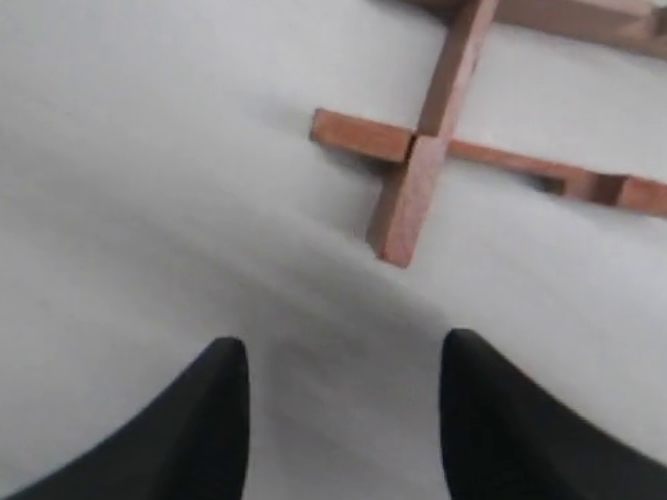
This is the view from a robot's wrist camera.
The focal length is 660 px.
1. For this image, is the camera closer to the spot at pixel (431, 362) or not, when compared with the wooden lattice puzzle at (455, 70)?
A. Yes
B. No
B
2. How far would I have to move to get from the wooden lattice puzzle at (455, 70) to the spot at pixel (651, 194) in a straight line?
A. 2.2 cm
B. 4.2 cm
B
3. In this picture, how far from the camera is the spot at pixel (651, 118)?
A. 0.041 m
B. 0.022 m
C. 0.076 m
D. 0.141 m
D
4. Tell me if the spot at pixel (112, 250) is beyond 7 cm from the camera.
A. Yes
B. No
A
